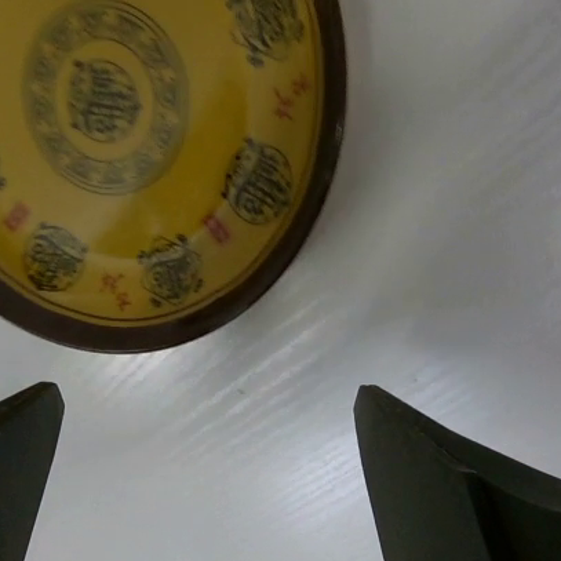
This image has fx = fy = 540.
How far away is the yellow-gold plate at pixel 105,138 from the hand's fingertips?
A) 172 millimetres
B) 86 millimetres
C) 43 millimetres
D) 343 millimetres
B
